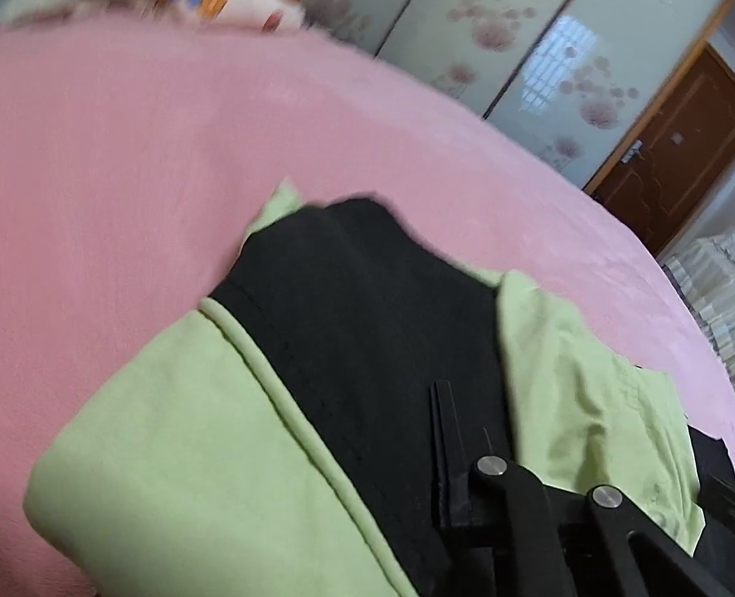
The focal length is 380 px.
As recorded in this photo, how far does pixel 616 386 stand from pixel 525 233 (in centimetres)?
28.6

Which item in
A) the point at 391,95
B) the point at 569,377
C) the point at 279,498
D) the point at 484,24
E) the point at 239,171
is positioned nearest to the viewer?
the point at 279,498

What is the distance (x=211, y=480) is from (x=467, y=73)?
6.893 feet

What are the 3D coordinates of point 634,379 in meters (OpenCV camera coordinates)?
(0.218, 0.068, 0.245)

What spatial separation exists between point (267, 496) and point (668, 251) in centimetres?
326.1

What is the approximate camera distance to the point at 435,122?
71.5 cm

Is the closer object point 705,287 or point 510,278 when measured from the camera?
point 510,278

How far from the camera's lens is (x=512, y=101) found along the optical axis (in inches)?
66.70

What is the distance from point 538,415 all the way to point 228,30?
0.86 m

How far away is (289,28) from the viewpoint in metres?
0.95

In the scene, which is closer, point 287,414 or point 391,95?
point 287,414

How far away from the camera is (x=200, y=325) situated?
0.420 ft

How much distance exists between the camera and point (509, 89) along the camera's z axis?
166.4cm

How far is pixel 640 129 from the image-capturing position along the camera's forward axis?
1522 millimetres

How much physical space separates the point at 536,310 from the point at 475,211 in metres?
0.22

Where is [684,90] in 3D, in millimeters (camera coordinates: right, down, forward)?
(2300, -1584, 1678)

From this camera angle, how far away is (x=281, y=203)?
8.63 inches

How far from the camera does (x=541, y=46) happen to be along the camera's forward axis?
4.810 feet

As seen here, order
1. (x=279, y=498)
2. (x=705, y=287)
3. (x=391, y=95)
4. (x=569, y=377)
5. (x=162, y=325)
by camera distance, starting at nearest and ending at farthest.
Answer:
1. (x=279, y=498)
2. (x=162, y=325)
3. (x=569, y=377)
4. (x=391, y=95)
5. (x=705, y=287)

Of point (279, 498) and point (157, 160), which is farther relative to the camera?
point (157, 160)

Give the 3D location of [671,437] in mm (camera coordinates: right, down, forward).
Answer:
(243, 115, 212)

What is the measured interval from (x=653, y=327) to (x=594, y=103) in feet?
5.64

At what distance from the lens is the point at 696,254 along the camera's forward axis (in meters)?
1.39
